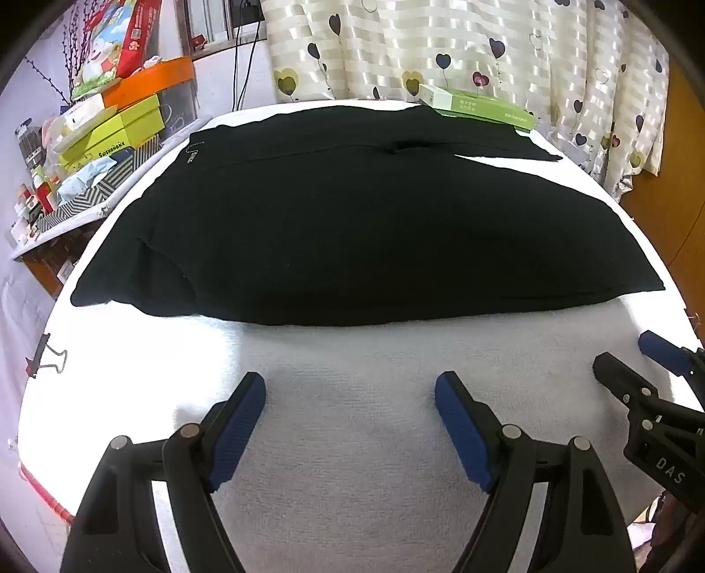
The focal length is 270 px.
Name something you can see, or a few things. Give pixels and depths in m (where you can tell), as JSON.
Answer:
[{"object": "green box", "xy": [480, 108], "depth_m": 0.385}, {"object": "small light logo", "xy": [191, 154], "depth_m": 0.281}, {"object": "heart-print curtain", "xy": [441, 44]}, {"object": "black pants", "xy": [353, 229], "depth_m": 0.174}, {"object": "binder clip", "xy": [49, 355]}]

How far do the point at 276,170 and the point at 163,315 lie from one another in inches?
6.56

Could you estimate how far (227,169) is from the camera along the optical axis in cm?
23.9

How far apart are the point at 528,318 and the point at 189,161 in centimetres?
38.9

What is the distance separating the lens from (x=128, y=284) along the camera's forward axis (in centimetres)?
14.3

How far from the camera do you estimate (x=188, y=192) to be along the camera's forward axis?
21.8 cm

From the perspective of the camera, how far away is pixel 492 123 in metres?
0.376

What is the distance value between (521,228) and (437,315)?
0.122 m

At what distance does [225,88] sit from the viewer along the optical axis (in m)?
0.518

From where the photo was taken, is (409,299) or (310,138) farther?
(310,138)

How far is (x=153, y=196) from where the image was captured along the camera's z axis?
0.736 feet

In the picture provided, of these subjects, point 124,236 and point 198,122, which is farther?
point 198,122

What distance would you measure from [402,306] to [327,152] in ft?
0.629

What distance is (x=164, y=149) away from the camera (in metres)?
0.419

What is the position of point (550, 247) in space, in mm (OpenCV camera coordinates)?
(161, -45, 169)

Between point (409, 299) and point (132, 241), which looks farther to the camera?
point (132, 241)

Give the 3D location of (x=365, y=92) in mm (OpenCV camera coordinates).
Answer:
(40, -491, 492)

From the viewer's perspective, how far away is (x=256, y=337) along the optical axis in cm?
13.3
